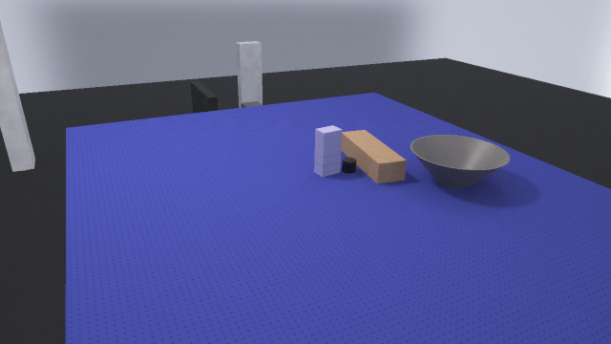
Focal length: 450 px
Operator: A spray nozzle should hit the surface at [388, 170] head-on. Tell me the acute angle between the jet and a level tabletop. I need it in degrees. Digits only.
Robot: 0
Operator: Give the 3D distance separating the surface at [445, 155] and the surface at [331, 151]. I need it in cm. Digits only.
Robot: 23
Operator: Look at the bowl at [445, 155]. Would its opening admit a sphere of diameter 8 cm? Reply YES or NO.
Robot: YES
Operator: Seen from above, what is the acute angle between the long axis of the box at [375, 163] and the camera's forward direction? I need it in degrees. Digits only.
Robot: 19
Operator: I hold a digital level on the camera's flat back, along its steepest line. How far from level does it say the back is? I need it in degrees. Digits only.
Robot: 66
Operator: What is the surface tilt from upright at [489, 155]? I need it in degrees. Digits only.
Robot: 41
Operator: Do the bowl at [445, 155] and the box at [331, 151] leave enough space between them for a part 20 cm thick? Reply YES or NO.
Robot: NO
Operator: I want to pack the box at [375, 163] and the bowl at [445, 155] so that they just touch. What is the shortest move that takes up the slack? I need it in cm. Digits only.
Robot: 2
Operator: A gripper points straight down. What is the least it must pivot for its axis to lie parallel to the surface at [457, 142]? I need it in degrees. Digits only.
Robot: 41
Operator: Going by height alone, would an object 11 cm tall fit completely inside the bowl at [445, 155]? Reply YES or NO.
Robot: NO
